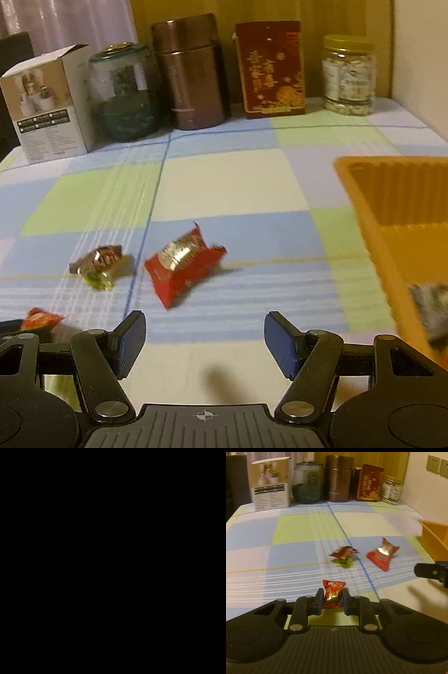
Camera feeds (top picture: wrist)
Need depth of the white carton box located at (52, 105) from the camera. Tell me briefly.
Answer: The white carton box located at (52, 105) sits about 447 millimeters away.
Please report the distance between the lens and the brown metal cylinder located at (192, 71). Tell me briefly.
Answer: Roughly 467 millimeters from the viewpoint.
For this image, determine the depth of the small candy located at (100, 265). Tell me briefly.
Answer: About 270 millimeters from the camera.
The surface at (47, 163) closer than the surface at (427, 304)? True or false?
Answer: False
